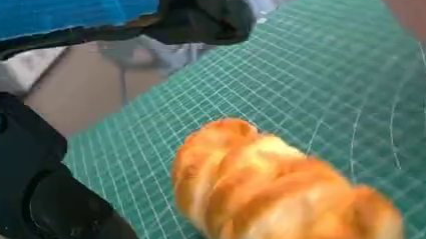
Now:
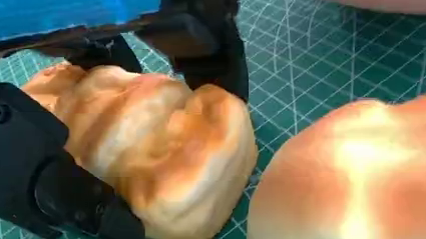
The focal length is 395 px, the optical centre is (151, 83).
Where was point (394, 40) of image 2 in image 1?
out of view
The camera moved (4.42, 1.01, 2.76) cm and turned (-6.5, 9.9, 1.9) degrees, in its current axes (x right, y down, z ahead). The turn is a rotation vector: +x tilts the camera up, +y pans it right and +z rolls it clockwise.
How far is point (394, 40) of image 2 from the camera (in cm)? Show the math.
In image 1: out of view, so can't triangulate
Depth by eye ≈ 16.6 cm
